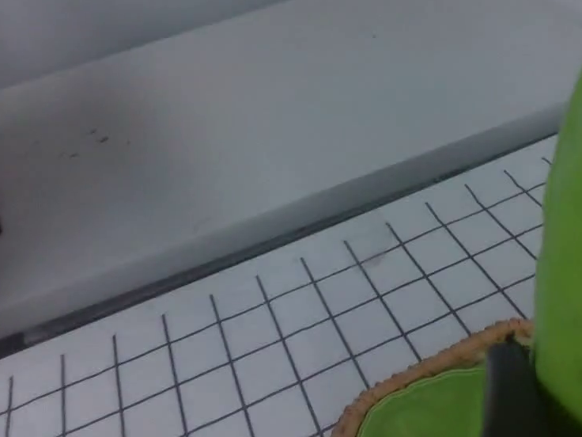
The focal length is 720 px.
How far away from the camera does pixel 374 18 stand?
985 mm

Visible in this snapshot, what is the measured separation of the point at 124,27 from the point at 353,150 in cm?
53.5

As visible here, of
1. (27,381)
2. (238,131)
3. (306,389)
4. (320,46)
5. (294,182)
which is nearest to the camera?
(306,389)

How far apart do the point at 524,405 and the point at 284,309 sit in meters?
0.481

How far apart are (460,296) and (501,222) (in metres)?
0.092

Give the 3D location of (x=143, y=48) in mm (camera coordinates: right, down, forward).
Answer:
(-219, -255, 1110)

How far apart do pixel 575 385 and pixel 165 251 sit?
0.601 meters

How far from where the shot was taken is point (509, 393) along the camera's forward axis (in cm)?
9.4

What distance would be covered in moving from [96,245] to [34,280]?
62 millimetres

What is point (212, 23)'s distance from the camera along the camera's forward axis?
3.701 ft

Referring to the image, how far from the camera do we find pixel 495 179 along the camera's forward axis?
0.630 m

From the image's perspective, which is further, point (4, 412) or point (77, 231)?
point (77, 231)

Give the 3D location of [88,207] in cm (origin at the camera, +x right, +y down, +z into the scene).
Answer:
(-20.5, -1.1, 76.2)

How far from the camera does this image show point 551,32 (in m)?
0.819

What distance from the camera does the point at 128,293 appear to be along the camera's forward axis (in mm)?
681

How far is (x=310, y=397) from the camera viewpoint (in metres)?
0.488

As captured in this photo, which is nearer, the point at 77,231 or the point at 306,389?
the point at 306,389

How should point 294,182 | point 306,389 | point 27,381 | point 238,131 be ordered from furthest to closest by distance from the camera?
point 238,131 > point 294,182 > point 27,381 > point 306,389

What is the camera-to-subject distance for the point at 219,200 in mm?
709

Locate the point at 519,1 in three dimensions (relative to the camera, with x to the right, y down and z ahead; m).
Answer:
(0.298, -0.286, 0.916)

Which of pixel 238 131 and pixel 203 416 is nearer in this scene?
pixel 203 416

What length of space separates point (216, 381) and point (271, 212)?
19.6cm

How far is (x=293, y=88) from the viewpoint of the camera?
873 millimetres
